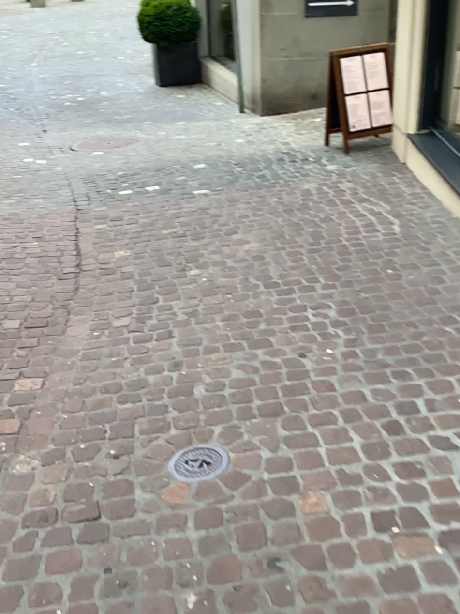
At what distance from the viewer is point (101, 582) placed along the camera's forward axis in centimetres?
211

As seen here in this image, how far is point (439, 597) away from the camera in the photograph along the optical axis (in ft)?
6.44

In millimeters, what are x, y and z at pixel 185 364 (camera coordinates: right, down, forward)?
(-183, 237, 3206)

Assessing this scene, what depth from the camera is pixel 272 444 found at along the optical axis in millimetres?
2640

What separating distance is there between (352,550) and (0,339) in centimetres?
202

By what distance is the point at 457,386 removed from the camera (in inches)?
113

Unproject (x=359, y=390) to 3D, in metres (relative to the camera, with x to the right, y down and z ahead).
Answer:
(0.49, 0.31, 2.91)

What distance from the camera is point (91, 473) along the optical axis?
2.56 m

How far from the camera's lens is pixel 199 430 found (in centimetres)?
276

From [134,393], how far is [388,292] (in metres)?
1.39

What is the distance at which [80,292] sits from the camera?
4.01 m

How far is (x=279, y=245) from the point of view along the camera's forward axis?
4.46m

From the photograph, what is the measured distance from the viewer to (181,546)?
2.21 m

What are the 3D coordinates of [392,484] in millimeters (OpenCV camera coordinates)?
(498, 544, 2383)
